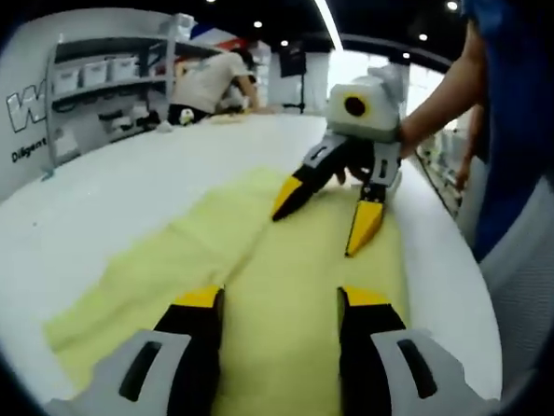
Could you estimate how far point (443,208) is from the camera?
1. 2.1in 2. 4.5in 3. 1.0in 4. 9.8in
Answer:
4
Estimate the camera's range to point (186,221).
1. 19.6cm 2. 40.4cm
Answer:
1
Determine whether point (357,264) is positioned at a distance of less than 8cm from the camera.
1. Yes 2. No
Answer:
2
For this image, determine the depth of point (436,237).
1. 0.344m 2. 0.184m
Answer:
2
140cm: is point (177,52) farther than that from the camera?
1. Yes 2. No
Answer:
1
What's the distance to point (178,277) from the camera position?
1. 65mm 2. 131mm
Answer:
2
